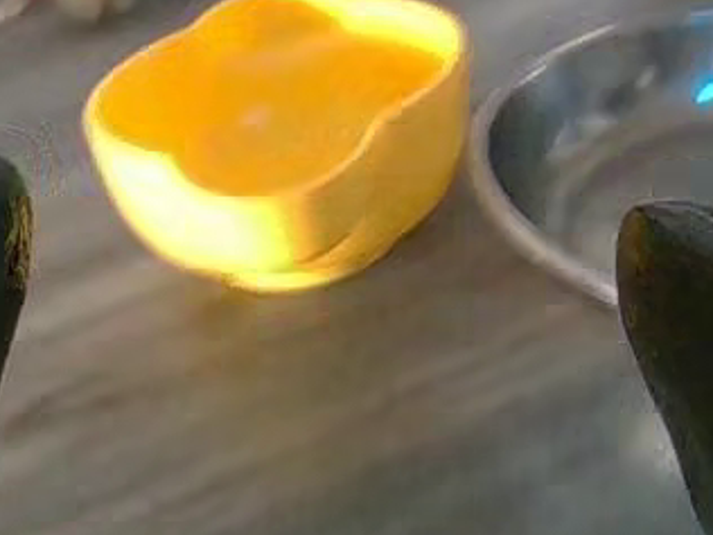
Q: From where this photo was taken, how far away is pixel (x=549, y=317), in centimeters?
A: Maybe 23.5 cm.
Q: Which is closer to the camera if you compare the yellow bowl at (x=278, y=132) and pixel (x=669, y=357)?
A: Pretty sure it's pixel (x=669, y=357).
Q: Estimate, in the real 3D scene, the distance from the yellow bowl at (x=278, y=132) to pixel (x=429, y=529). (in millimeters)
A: The distance is about 135 mm.
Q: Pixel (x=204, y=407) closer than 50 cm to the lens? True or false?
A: true
